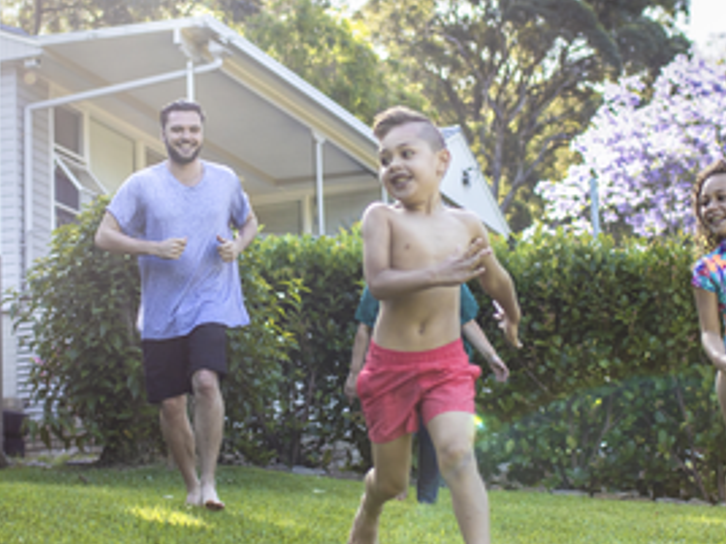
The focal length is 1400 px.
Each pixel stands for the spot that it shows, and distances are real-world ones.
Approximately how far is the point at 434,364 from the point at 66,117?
43.1ft

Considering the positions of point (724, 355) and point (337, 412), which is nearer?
point (724, 355)

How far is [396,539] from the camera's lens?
17.9 ft

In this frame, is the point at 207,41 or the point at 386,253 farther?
the point at 207,41

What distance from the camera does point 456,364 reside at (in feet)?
13.4

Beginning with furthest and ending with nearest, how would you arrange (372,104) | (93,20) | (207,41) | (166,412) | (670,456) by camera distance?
(372,104) → (93,20) → (207,41) → (670,456) → (166,412)

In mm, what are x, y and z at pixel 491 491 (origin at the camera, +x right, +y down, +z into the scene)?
(811, 1398, 9090)

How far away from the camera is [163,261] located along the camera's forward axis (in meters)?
6.65

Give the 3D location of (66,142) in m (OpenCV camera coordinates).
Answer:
(-3.57, -1.57, 16.56)

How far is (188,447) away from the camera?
6.52 metres

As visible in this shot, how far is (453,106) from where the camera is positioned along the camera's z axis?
94.5 ft

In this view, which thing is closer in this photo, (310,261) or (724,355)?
(724,355)

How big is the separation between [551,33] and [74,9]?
29.6 feet

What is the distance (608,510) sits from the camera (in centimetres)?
777

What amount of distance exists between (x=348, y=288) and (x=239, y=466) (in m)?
1.66

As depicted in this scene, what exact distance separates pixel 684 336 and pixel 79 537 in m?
5.97

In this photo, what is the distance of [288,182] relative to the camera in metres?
20.7

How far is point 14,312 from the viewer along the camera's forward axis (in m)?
9.80

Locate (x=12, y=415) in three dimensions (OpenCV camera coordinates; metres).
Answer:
(-3.12, 1.28, 12.27)

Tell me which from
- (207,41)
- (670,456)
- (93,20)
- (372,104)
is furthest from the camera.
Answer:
(372,104)

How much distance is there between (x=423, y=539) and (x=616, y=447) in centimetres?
464

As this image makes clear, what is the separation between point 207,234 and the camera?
659cm

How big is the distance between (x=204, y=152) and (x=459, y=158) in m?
5.04
